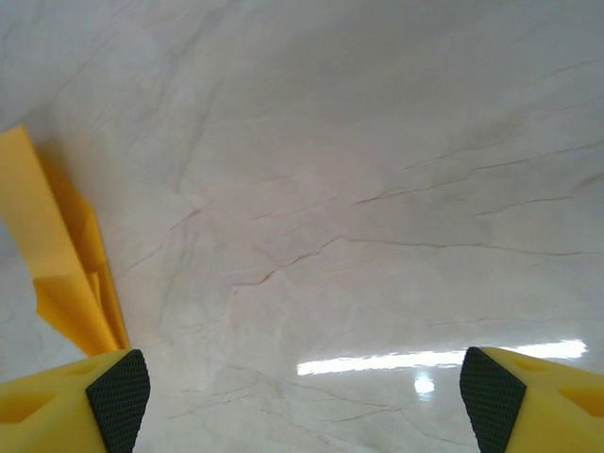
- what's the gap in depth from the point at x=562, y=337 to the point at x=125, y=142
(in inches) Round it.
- about 3 inches
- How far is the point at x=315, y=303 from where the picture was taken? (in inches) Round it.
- about 7 inches
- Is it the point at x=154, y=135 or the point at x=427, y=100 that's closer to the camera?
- the point at x=427, y=100
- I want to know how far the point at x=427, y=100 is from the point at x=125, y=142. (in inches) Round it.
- about 7 inches
